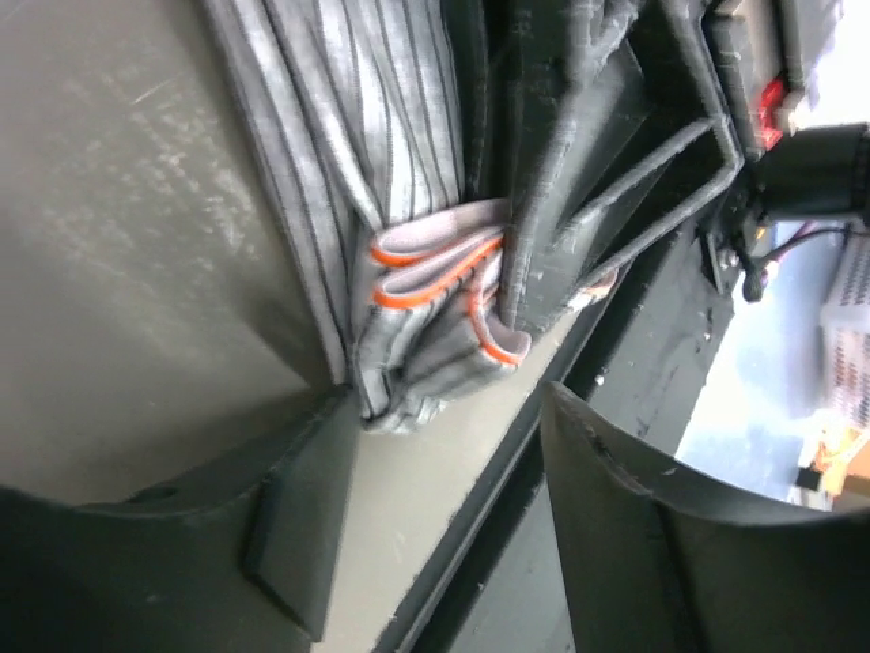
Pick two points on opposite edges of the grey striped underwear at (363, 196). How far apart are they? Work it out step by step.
Real size ≈ 4.8 cm
Edge pixels: (282, 224), (462, 163)
Size in the image = √((462 − 282)² + (224 − 163)²) = 190 px
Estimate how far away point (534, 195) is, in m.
0.125
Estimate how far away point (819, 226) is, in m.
0.434
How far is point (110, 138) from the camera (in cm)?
10.2
